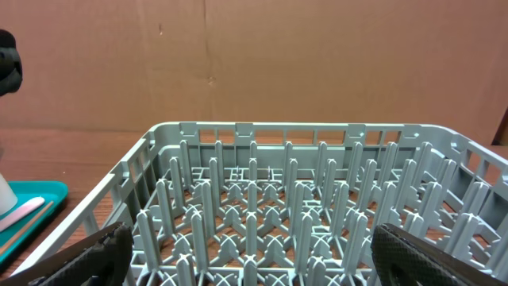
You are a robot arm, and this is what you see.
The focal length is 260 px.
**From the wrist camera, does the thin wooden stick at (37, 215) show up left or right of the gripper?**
left

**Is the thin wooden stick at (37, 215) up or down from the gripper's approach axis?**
down

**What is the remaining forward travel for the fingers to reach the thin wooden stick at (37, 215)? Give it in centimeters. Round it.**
approx. 21 centimeters

